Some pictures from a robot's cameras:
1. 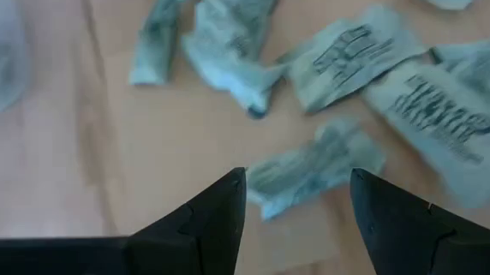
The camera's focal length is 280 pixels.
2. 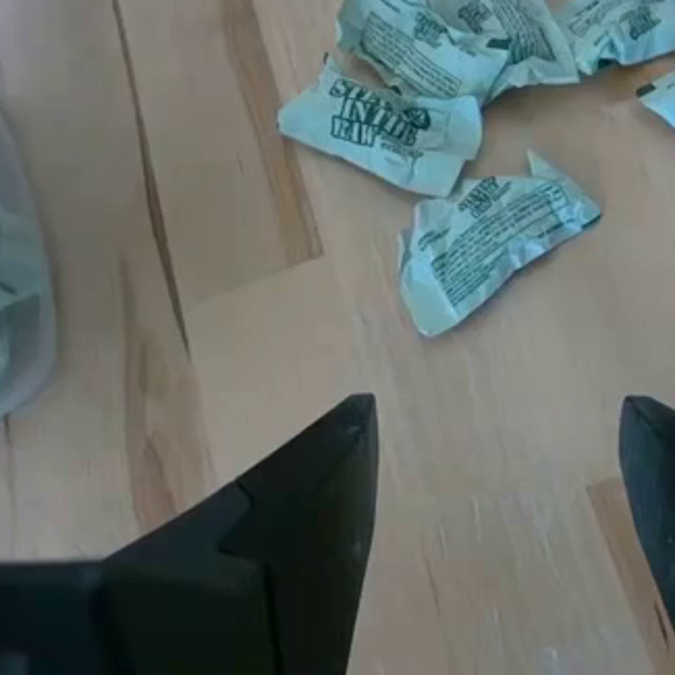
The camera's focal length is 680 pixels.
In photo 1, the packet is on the right.
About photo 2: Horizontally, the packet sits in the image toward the right.
